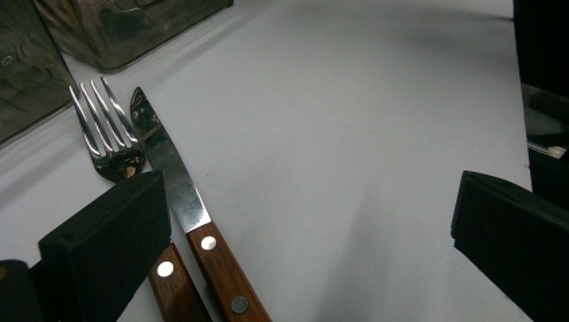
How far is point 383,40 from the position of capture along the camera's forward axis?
0.880 feet

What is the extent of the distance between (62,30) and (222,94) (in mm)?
106

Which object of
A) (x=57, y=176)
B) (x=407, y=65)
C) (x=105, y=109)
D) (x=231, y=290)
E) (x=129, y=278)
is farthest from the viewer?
(x=407, y=65)

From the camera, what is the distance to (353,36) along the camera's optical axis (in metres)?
0.267

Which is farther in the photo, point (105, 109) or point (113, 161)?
point (105, 109)

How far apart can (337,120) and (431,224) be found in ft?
0.274

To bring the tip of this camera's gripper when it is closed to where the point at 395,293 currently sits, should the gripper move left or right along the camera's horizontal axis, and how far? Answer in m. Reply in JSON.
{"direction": "right", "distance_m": 0.038}

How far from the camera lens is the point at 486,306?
12.5cm

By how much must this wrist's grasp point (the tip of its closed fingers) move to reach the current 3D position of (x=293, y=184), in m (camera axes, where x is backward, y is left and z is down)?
(-0.041, 0.005, 0.005)

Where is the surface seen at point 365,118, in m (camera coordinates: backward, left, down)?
(-0.195, -0.054, -0.028)

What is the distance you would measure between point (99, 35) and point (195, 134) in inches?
3.38

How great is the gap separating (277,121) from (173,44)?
111 millimetres

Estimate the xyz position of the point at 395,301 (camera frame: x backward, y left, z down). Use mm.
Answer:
(-122, -47, 59)

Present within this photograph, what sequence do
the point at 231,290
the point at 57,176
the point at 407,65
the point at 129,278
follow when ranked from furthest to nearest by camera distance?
the point at 407,65, the point at 57,176, the point at 231,290, the point at 129,278

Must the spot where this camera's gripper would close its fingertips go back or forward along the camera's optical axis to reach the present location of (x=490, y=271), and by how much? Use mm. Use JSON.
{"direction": "back", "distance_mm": 42}

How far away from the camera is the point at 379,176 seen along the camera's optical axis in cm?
16.5

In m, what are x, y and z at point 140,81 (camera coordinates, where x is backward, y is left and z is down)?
(-0.193, 0.096, -0.053)

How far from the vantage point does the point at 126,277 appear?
0.068m

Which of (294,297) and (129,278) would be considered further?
(294,297)

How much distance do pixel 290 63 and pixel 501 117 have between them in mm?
162

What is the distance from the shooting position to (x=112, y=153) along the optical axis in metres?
0.149

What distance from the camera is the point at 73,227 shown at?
2.32 inches

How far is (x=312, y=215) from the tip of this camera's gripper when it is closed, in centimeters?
3.6

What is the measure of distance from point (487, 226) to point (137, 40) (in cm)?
22.0

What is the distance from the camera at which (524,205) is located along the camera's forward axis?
63 millimetres

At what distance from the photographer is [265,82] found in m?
0.207

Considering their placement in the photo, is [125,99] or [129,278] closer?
[129,278]
